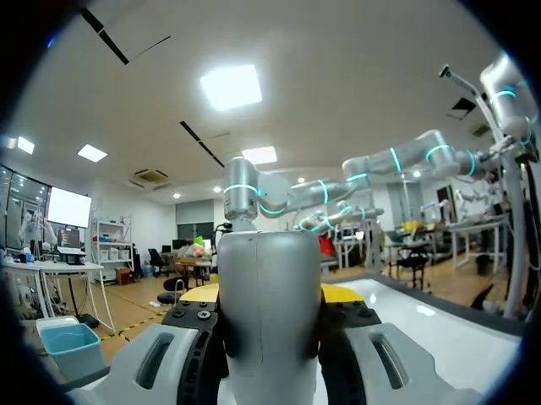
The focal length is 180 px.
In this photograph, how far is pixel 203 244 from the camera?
2270 millimetres

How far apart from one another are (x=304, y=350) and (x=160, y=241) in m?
5.97

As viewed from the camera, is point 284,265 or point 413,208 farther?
point 413,208

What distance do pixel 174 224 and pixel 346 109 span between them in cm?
588.7

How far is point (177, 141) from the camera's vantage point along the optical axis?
2.48 m

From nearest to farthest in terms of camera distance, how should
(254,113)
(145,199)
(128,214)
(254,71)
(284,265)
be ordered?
(284,265) → (254,71) → (254,113) → (128,214) → (145,199)

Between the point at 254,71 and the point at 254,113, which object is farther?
the point at 254,113

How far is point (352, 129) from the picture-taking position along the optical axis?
8.640 ft

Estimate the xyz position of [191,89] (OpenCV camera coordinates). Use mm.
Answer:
(-952, -1365, 1552)

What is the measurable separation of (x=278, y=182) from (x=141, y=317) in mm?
2464

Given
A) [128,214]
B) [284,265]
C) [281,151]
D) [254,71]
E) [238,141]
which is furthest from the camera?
[128,214]

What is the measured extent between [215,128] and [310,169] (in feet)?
8.19

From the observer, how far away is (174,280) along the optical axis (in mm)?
1401

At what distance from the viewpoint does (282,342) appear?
65 mm

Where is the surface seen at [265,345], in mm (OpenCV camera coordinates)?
(-4, 63, 65)

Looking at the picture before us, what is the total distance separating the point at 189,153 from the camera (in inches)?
115.88

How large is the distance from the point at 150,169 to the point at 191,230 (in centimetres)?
253.8

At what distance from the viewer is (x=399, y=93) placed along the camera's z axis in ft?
5.26

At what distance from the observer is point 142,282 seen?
10.530 ft

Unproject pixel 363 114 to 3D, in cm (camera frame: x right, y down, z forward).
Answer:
(133.9, -143.6, 220.1)

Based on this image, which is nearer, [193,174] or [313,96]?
[313,96]

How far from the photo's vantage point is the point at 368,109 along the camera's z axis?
2070mm

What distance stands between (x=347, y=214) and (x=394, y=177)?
13.898ft
